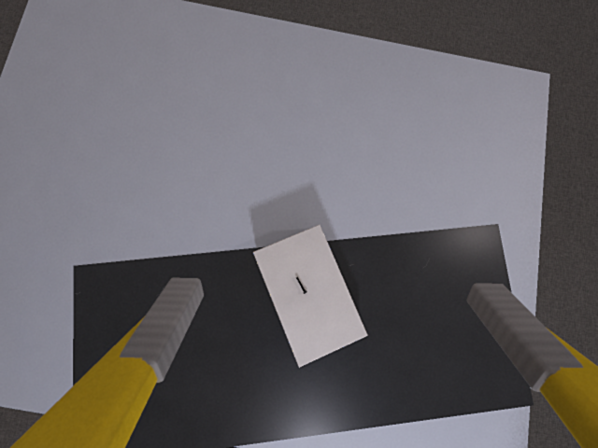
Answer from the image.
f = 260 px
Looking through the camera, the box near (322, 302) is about 11.9 in away.
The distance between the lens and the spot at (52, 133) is 14.1 in.
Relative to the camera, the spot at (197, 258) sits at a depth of 13.6 in.
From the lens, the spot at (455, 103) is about 15.3 in away.
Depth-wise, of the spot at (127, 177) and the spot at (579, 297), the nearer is the spot at (127, 177).
